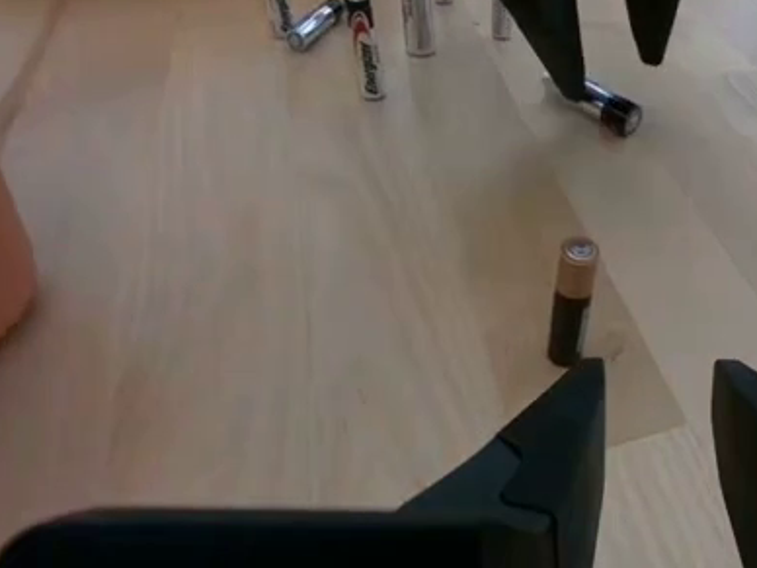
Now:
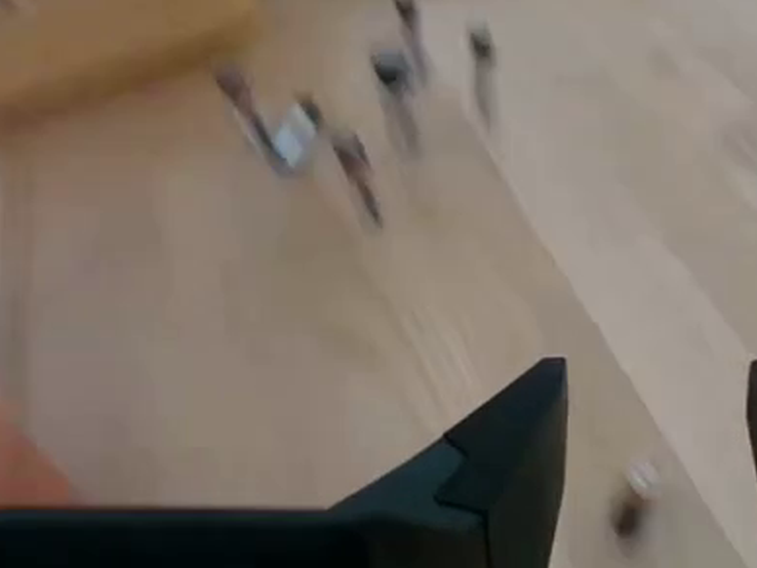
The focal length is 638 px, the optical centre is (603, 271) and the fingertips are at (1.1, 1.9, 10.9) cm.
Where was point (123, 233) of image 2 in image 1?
[132, 69]
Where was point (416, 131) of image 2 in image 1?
[431, 34]
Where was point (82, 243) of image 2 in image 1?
[91, 70]
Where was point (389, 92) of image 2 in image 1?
out of view
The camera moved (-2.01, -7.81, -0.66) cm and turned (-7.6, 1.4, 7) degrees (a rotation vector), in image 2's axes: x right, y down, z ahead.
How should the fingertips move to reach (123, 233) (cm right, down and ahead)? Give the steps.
In image 1: (132, 69)
Lens distortion: small
Corrected for the turn = (132, 69) rotated by (7.6, -1.4, -7) degrees = (56, 32)
Parallax in y = 32 − 233 = -201 px
Pixels from centre = 32 − 271 = -239 px
Depth = (focal length × move down − pixels from centre × move ahead) ÷ parallax = (638 × (-7.81) − (-239) × (-0.66)) ÷ (-201) = (-4982.78 − 157.74) ÷ (-201) = -5140.52 ÷ (-201) = 25.6 cm
Right of the camera ≈ -19.5 cm
Down from the camera ≈ -1.6 cm
From the fingertips = (right, down, depth) − fingertips = (-19.5, -1.6, 25.6) − (1.1, 1.9, 10.9) = (-20.6, -3.5, 14.7) cm
Would the fingertips close on that exact spot? no
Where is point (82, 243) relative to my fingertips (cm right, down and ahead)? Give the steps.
In image 1: (91, 70)
Lens distortion: small
Corrected for the turn = (91, 70) rotated by (7.6, -1.4, -7) degrees = (12, 38)
Parallax in y = 38 − 243 = -205 px
Pixels from centre = 38 − 271 = -233 px
Depth = (focal length × move down − pixels from centre × move ahead) ÷ parallax = (638 × (-7.81) − (-233) × (-0.66)) ÷ (-205) = (-4982.78 − 153.78) ÷ (-205) = -5136.56 ÷ (-205) = 25.1 cm
Right of the camera ≈ -20.8 cm
Down from the camera ≈ -1.1 cm
From the fingertips = (right, down, depth) − fingertips = (-20.8, -1.1, 25.1) − (1.1, 1.9, 10.9) = (-21.9, -3.0, 14.2) cm
Would the fingertips close on that exact spot? no
